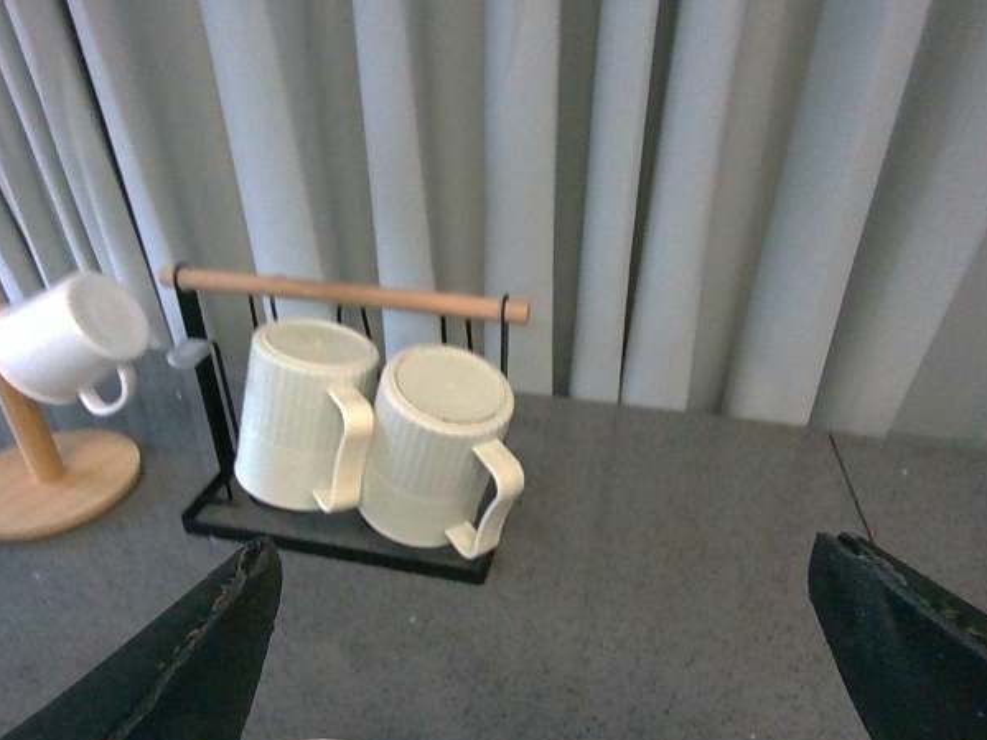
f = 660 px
The TCP must translate sideways to align with the cup @ x=55, y=341, by 0.28 metres left.
The axial distance from the jaws to the cup @ x=55, y=341 is 0.31 metres.
